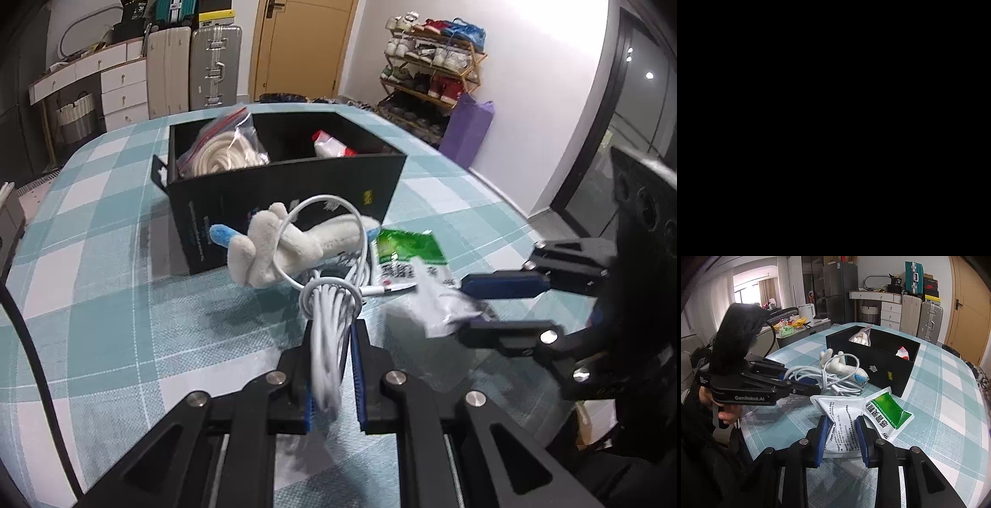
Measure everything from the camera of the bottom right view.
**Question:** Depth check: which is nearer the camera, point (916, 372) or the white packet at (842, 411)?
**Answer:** The white packet at (842, 411)

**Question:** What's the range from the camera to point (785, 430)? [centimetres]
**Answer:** About 15.9cm

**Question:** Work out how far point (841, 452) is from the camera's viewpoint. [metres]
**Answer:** About 0.111m

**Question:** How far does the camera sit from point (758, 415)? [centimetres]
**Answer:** About 17.7cm

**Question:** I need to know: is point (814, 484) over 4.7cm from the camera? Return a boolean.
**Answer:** True

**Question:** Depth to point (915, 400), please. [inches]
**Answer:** About 7.4in

